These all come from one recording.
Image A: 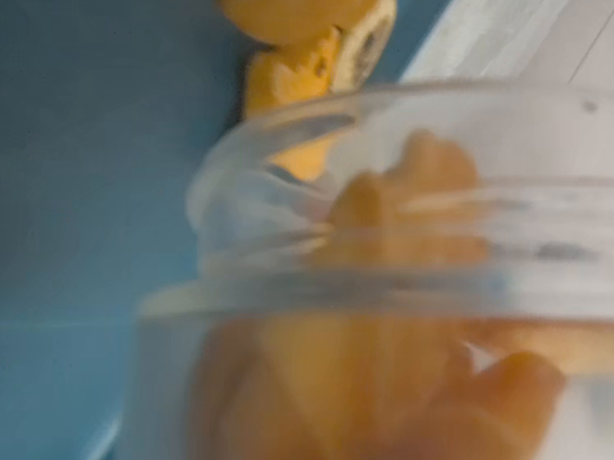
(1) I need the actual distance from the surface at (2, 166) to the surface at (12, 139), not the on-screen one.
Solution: roughly 0.4cm
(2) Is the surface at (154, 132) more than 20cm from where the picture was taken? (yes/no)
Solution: no
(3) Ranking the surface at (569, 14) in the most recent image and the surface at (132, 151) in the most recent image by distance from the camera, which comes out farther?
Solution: the surface at (569, 14) in the most recent image
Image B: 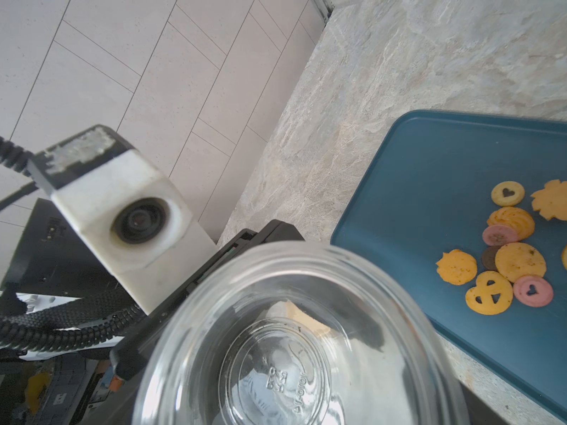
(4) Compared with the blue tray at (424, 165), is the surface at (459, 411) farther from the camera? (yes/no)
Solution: no
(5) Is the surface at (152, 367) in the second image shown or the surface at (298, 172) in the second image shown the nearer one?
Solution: the surface at (152, 367) in the second image shown
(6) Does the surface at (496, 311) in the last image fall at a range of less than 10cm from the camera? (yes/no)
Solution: no
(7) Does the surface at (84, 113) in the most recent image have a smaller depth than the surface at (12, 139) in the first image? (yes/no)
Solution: no
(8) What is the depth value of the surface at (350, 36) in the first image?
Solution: roughly 12.6cm
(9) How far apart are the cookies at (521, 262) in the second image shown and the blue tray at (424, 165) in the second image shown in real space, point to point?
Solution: roughly 17.4cm
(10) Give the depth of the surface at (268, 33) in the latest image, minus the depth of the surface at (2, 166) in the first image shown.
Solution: 56.5cm
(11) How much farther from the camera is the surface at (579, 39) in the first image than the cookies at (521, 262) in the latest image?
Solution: 30.7cm
